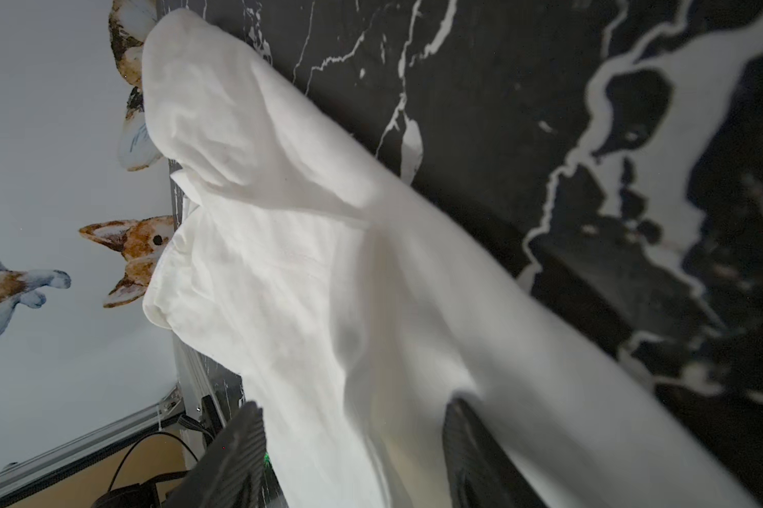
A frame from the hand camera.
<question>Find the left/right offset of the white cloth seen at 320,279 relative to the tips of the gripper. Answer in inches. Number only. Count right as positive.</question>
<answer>-0.5</answer>
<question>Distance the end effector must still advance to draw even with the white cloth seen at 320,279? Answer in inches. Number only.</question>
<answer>1.7</answer>
